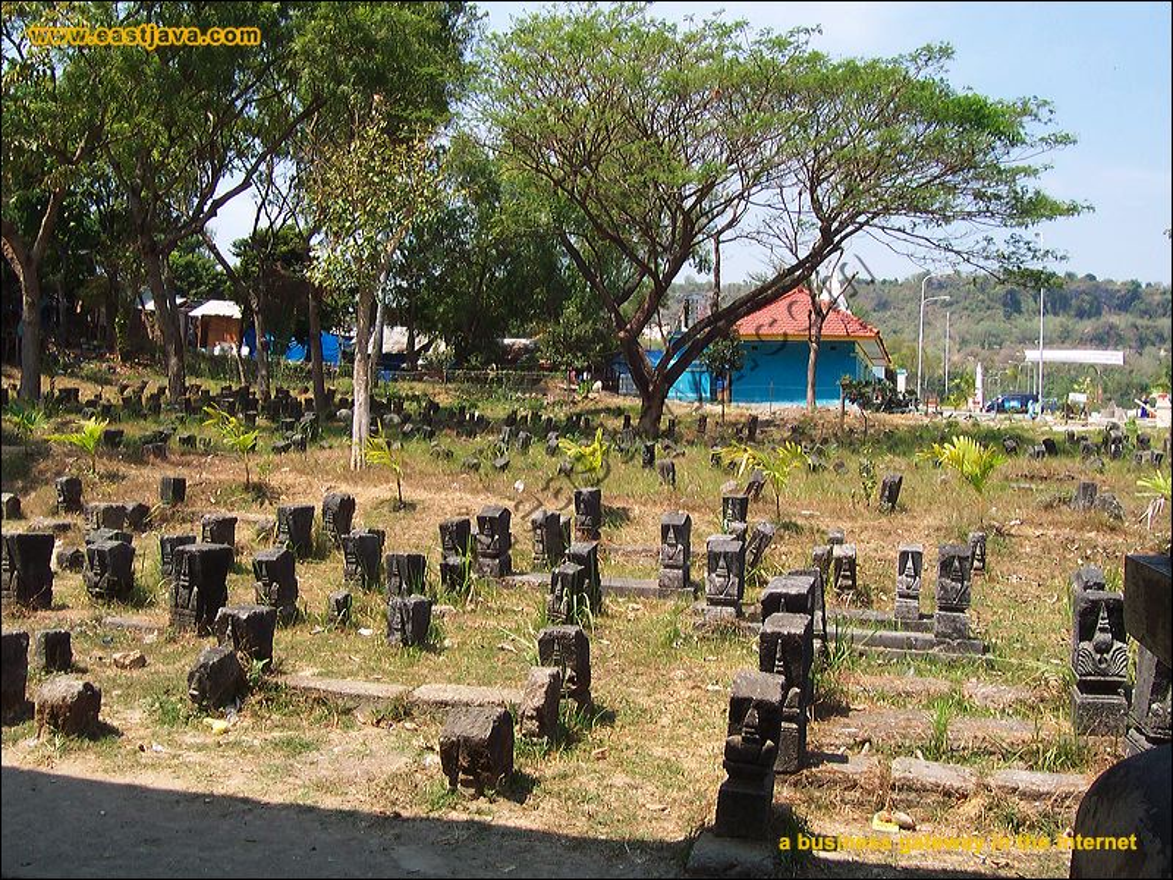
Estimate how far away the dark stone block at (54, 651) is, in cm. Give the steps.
Edge pixels: (54, 629), (54, 673)
Physical span ≈ 29.9 cm
Span in the image = 673 - 629 = 44 px
Focal length ≈ 1130 px
Distance = focal length * physical span / span in the image = 1130 * 29.9 / 44 = 767.9 cm
